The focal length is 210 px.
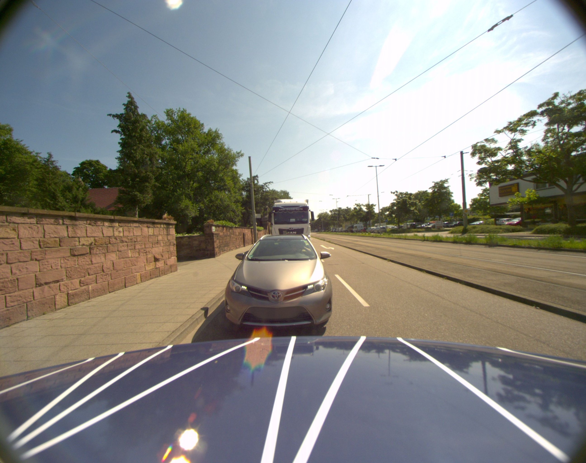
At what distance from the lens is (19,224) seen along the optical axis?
11.7 feet

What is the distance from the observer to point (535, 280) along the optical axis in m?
5.46

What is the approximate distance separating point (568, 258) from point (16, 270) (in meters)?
15.9

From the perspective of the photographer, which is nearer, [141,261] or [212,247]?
[141,261]

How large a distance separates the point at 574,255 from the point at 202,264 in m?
16.3

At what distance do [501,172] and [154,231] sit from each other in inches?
984

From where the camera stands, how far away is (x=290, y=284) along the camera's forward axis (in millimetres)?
2971

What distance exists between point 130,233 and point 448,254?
13617mm

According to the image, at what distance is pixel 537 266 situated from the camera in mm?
6888

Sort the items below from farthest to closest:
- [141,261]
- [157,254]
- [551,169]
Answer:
1. [551,169]
2. [157,254]
3. [141,261]

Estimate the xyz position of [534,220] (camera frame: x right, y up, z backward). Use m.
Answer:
(30.68, 1.73, -26.28)

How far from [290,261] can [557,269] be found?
849 centimetres

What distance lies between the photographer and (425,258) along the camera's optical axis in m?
9.98

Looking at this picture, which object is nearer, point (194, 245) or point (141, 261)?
point (141, 261)

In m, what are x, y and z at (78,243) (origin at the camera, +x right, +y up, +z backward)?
(-4.70, -0.21, -4.48)

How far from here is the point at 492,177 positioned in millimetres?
19391

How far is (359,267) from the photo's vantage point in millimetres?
9006

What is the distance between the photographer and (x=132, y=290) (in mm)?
5853

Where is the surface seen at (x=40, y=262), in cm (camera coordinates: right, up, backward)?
(-467, -53, -379)

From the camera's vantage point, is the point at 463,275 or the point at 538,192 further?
the point at 538,192

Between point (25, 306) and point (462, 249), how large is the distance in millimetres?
16626

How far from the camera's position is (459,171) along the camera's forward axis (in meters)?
26.9

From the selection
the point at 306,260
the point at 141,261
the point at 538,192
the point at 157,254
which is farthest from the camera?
the point at 538,192
